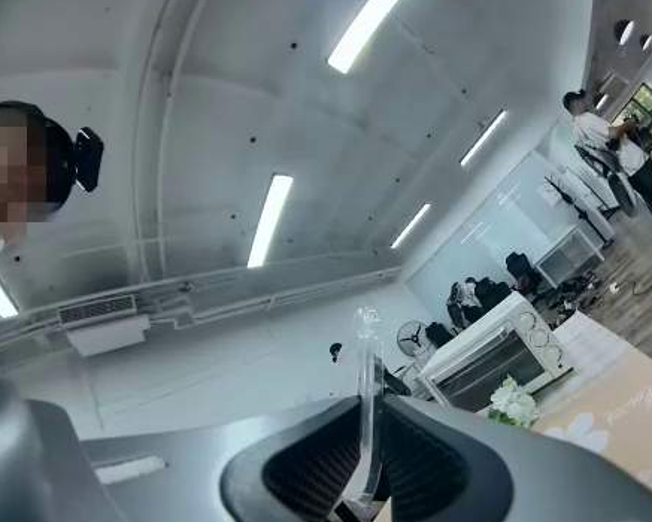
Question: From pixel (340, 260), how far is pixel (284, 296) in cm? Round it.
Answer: 211 centimetres

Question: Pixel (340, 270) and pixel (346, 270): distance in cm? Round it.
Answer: 16 centimetres

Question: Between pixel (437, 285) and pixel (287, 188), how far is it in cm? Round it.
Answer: 450 centimetres

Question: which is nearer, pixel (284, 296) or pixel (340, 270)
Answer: pixel (284, 296)

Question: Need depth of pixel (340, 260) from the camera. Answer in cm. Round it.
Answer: 539 centimetres

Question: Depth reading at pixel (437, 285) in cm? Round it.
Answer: 513 centimetres

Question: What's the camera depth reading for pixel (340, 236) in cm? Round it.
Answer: 505 centimetres

